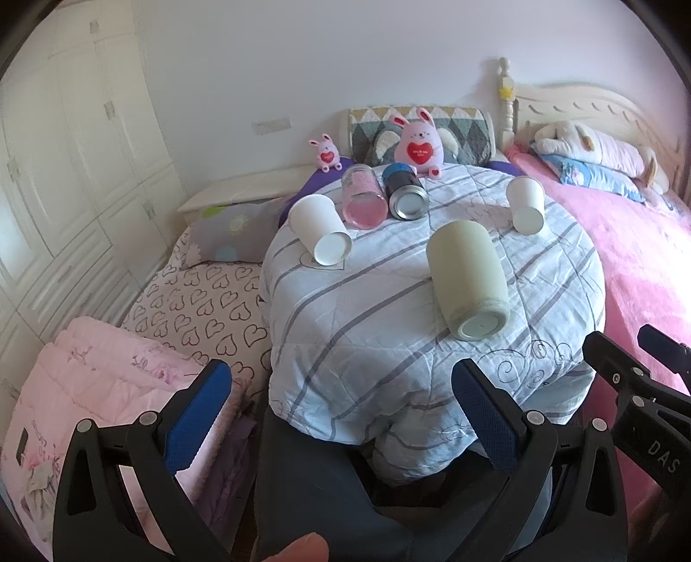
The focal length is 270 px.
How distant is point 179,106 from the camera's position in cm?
131.0

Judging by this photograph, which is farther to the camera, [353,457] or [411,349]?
[353,457]

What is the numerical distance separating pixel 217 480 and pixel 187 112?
6.674ft

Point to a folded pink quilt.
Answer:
(87, 381)

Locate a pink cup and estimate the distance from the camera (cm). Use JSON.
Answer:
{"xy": [364, 201], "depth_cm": 37.8}

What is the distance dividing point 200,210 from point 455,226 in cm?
157.1

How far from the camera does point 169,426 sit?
61 millimetres

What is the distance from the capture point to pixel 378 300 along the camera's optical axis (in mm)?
290

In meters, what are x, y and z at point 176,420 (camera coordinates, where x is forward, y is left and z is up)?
(0.064, 0.051, -0.043)

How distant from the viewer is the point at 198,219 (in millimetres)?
1286

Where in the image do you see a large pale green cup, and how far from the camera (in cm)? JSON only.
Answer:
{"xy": [469, 277], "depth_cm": 21.5}

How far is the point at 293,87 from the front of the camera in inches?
46.14

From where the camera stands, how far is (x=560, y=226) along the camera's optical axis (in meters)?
0.334

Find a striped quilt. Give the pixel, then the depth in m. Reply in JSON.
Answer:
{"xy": [367, 329], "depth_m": 0.268}

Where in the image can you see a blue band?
[398, 167]

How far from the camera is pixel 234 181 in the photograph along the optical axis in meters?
1.599

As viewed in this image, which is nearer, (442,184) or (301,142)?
(442,184)

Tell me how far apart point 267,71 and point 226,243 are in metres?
1.020

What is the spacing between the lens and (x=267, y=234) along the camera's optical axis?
1095mm

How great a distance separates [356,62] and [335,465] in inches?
61.67

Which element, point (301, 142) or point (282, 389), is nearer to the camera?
point (282, 389)

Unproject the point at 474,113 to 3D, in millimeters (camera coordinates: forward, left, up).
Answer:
(959, -645, 818)

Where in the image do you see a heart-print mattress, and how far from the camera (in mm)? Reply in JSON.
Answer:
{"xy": [194, 298], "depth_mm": 1044}
